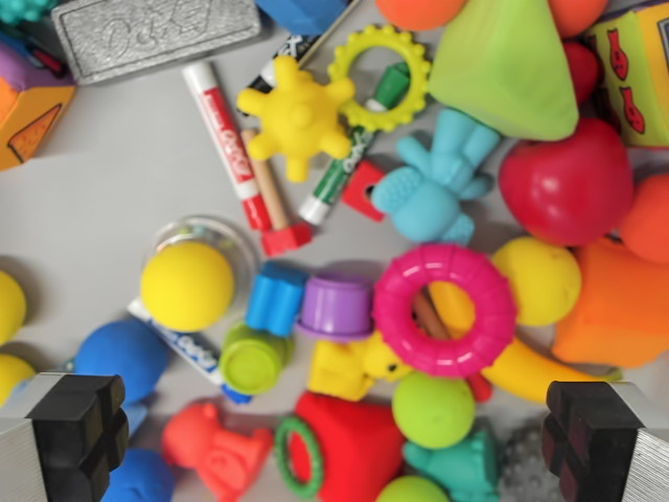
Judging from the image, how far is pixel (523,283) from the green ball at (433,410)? 111 millimetres
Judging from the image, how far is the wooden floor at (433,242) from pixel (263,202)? Not in this picture
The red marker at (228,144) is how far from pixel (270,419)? 234 millimetres
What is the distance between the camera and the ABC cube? ABC cube not visible
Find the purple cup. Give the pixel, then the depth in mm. (337,305), 366 millimetres
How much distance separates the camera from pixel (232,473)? 417 millimetres
